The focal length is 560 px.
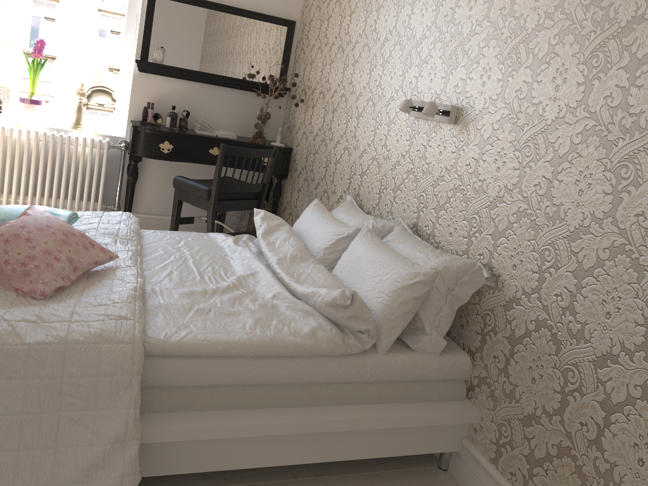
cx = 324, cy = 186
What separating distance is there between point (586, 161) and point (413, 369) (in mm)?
851

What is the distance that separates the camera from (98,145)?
147 inches

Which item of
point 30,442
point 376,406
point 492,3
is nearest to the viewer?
point 30,442

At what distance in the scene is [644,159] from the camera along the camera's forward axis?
4.62 ft

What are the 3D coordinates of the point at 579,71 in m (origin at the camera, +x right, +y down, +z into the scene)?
(0.75, -0.34, 1.64)

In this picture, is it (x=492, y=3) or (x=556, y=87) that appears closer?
(x=556, y=87)

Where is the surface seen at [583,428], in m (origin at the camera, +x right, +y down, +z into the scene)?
(0.69, 0.65, 1.49)

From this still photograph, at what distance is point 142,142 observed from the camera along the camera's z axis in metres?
3.62

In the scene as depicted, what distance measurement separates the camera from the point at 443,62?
7.58ft

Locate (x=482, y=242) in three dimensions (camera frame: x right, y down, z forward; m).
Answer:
(0.56, 0.19, 1.96)

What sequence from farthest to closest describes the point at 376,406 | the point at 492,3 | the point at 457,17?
the point at 457,17 > the point at 492,3 > the point at 376,406

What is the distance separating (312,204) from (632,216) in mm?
1614

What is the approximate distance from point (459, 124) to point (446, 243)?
47cm

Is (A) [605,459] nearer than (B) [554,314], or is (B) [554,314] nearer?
(A) [605,459]

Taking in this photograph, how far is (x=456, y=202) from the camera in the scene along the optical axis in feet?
6.97

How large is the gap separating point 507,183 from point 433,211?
1.44 ft

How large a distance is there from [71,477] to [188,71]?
3031mm

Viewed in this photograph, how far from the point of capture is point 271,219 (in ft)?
8.67

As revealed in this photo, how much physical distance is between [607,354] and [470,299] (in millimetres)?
581

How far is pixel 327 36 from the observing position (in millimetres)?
3619

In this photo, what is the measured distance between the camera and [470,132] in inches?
82.3

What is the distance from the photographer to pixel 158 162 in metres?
4.05

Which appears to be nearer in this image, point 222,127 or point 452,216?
point 452,216
